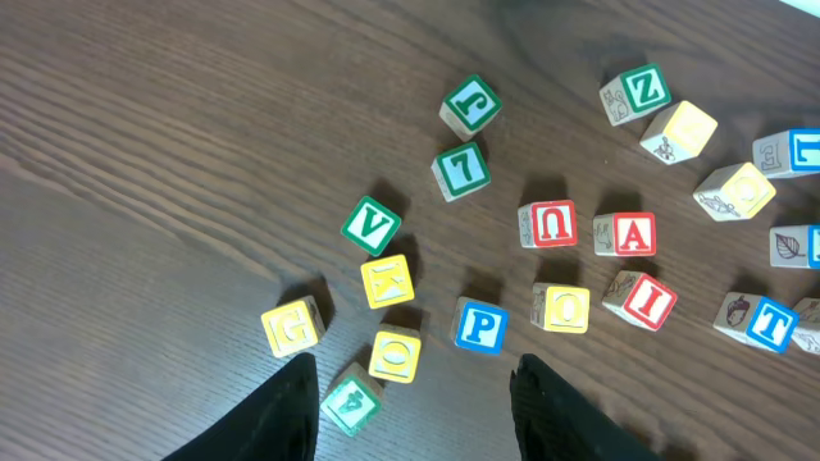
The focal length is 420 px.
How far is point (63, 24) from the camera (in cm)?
30.0
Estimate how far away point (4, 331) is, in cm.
28.9
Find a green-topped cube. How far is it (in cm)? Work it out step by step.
Position in the image: (470, 106)
Opposite edges: (450, 126), (489, 89)
Size in pixels = √((489 - 450)² + (126 - 89)²) = 54 px
Real size ≈ 3.6 cm
Distance = focal length × real size / size in pixels = 420 × 3.6 / 54 = 28.0 cm
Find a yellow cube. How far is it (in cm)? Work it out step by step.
Position in the image: (386, 273)
Opposite edges: (381, 258), (392, 303)
Size in pixels = √((392 - 381)² + (303 - 258)²) = 46 px
Real size ≈ 3.0 cm
Distance = focal length × real size / size in pixels = 420 × 3.0 / 46 = 27.4 cm
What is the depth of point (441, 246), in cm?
30.5
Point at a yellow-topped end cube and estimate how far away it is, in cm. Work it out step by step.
Position in the image: (397, 345)
Opposite edges: (390, 379), (401, 328)
Size in pixels = √((401 - 390)² + (379 - 328)²) = 52 px
Real size ≈ 3.3 cm
Distance = focal length × real size / size in pixels = 420 × 3.3 / 52 = 26.7 cm
